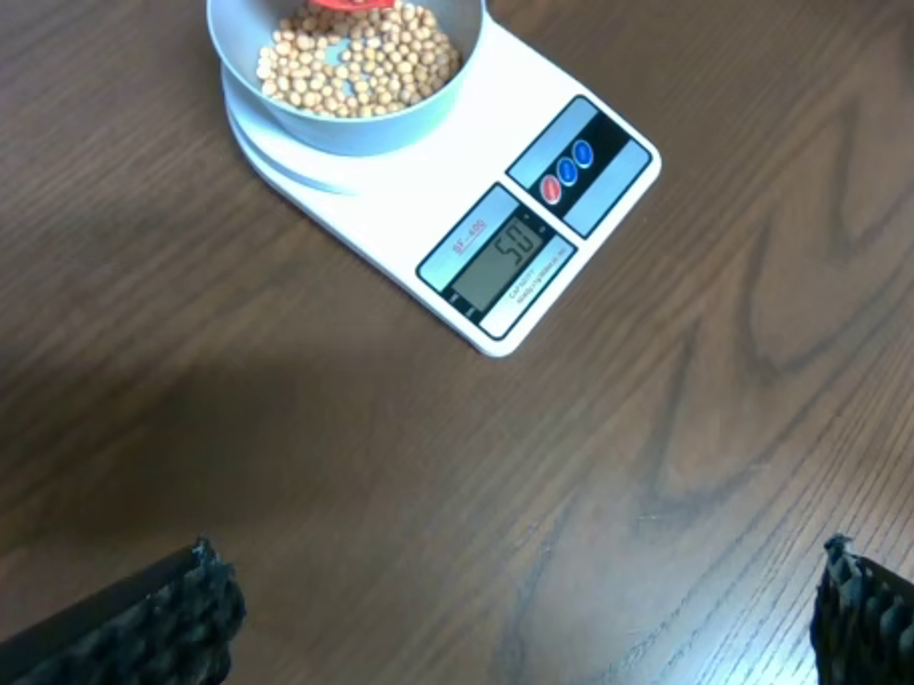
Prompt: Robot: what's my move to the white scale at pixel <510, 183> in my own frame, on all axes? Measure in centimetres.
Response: 1.1 left, 0.5 up, 27.7 forward

